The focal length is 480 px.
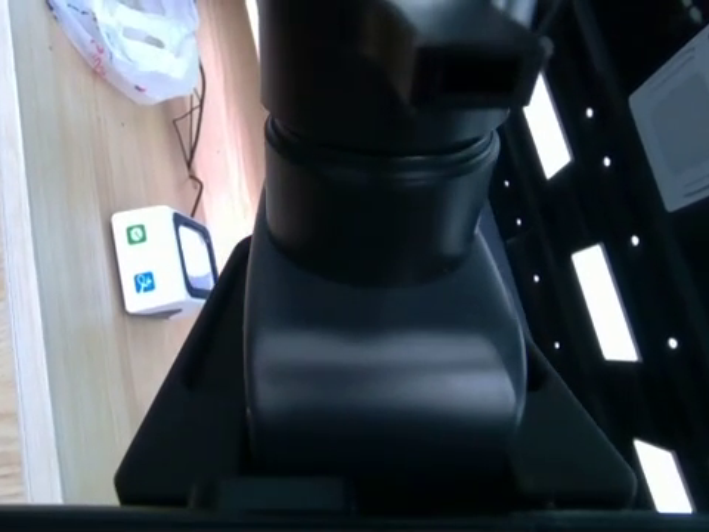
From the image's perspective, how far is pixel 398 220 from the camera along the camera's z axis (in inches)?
2.64

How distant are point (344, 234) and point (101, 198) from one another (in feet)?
1.449

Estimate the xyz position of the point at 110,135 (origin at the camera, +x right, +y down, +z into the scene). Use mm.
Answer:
(-257, -138, 495)

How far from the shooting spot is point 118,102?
1.786ft

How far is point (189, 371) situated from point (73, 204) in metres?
0.372

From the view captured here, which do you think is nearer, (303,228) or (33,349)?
(303,228)

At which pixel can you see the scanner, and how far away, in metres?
(169, 265), 0.436 metres

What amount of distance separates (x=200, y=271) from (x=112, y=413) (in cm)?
16.6

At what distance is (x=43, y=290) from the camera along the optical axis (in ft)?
1.048

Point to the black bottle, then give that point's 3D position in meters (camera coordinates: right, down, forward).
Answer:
(374, 296), at (0.003, 0.004, 0.072)

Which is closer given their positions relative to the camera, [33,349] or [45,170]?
[33,349]

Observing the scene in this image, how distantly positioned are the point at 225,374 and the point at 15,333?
0.296 m

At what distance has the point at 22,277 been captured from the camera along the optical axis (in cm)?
31.1

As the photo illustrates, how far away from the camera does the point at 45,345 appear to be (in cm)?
30.6

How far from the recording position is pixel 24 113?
0.347 meters

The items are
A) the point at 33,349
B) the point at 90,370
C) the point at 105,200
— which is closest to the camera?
the point at 33,349

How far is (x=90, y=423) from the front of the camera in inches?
13.24

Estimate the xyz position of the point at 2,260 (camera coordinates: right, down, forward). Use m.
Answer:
(-0.237, -0.003, 0.311)

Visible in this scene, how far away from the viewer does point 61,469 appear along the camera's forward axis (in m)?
0.292
